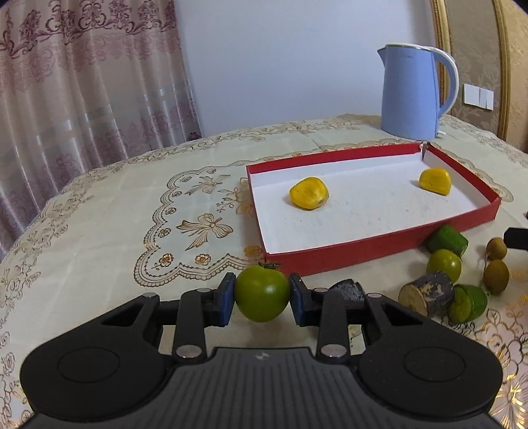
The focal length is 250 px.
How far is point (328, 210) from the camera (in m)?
0.288
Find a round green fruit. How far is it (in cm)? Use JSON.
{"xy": [262, 292], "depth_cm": 12.8}
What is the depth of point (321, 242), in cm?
24.6
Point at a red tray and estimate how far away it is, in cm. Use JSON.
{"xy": [346, 252], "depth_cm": 20.1}
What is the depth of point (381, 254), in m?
0.210
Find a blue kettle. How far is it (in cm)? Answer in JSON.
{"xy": [413, 92], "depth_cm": 42.9}
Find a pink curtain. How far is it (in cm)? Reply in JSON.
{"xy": [82, 82], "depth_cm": 65.0}
